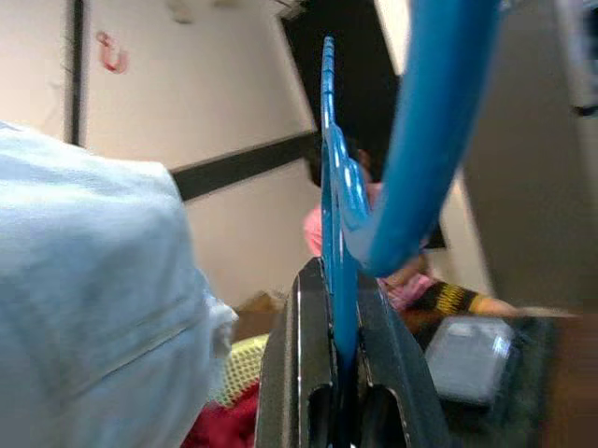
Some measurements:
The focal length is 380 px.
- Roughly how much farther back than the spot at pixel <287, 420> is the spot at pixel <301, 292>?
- My estimate is 20 mm.
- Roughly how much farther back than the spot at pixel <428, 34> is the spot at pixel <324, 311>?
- My estimate is 31 mm.
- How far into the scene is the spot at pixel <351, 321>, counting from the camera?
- Somewhere near 72 mm.
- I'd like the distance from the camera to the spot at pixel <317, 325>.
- 74 mm, roughly.
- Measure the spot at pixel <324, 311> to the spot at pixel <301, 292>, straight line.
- I get 7 mm.
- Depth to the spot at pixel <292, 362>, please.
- Close to 68 mm.
